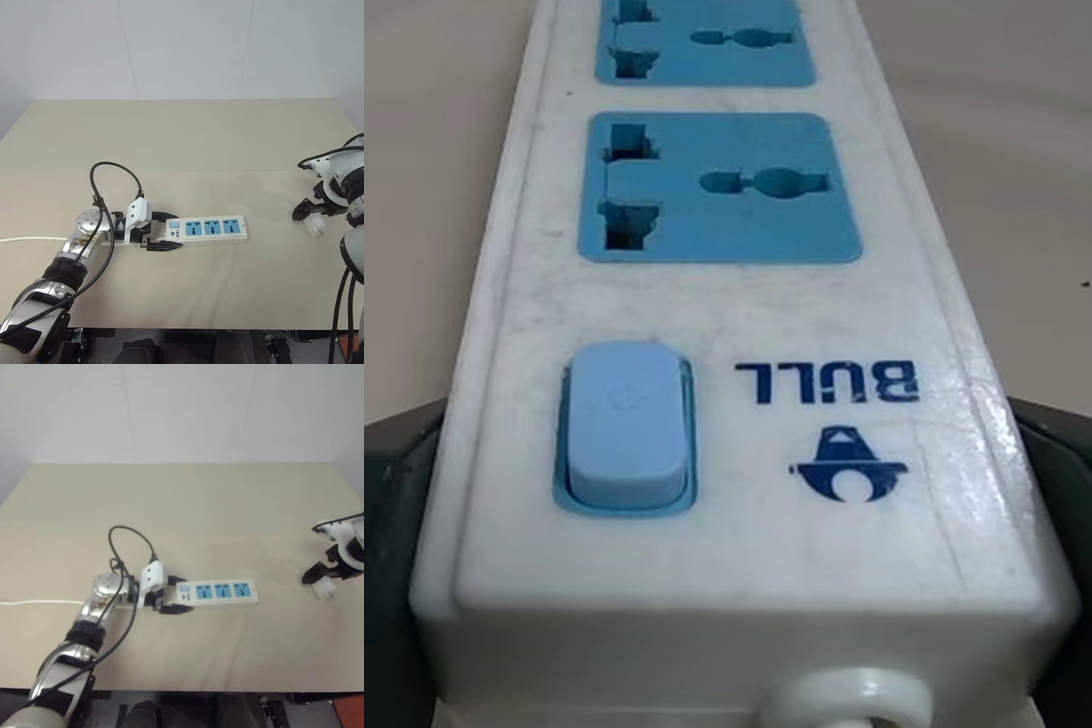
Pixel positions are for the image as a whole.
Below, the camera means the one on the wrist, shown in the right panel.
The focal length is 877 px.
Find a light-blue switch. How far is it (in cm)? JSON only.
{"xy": [624, 423], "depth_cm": 7.8}
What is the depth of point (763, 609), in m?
0.071
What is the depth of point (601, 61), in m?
0.134
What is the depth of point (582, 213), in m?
0.106
